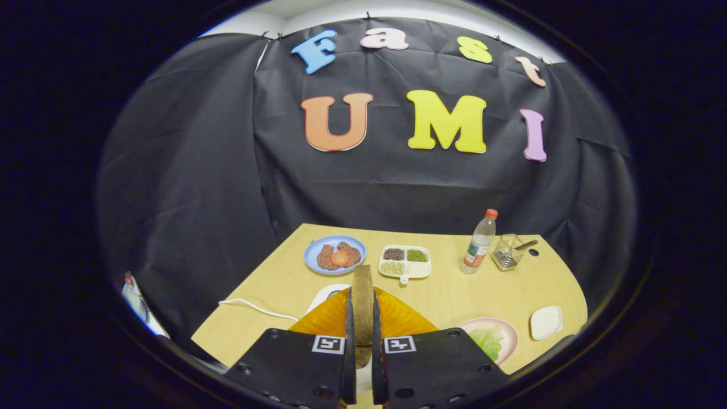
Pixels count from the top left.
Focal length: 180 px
Of the spot at (400, 319) and the wooden table at (443, 293), which has the smaller depth? Return JSON. Answer: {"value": "spot at (400, 319)"}
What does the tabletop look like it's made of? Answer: Light-coloured wood
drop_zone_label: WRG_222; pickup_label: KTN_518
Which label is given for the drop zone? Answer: WRG_222
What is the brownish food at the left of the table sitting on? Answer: A blue plate
Can you tell if pixel (502, 241) is closer to the camera than the spot at (325, 293)? Return JSON. Answer: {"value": false}
From this vantage point, how far off is pixel (435, 79)? (in cm) Return JSON. Answer: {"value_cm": 56.5}
How far from the camera would you say pixel (316, 329) is? (in cm) Return JSON. Answer: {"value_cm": 7.5}
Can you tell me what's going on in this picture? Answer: A gripper reaches over a table set with food dishes and a bottle, in front of a dark cloth backdrop with colourful letters on it.
